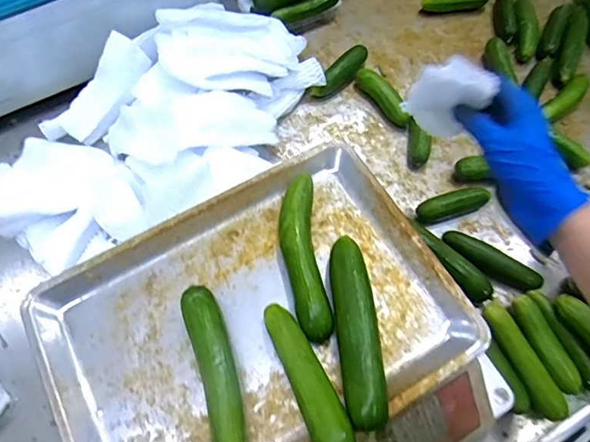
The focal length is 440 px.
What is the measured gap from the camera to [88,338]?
386 millimetres

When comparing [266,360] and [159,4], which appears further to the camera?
[159,4]

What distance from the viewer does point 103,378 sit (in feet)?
1.217

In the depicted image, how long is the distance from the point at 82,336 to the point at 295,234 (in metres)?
0.207

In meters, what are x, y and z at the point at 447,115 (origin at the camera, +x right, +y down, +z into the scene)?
(0.149, -0.104, 0.431)

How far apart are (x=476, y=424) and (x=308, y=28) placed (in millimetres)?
661

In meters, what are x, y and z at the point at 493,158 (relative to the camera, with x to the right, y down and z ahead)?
(0.174, -0.055, 0.385)

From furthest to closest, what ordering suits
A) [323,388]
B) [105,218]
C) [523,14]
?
[523,14], [105,218], [323,388]

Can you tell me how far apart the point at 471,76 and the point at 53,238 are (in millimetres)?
509

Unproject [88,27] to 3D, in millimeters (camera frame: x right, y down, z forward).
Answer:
(-305, -287, 653)

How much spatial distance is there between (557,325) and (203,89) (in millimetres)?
554

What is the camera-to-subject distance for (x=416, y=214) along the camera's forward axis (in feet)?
2.022

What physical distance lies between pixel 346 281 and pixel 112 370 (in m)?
0.212

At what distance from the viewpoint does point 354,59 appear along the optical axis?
2.329 ft

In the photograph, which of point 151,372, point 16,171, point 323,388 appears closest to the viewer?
point 323,388

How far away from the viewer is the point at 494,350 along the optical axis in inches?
20.75

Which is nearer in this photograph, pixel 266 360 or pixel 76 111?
pixel 266 360

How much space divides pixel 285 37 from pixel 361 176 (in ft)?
1.164

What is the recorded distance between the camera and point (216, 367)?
348mm

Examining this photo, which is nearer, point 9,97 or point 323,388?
point 323,388

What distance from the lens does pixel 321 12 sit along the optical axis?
781 millimetres

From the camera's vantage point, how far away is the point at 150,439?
0.352 m

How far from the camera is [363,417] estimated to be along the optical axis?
1.049 feet
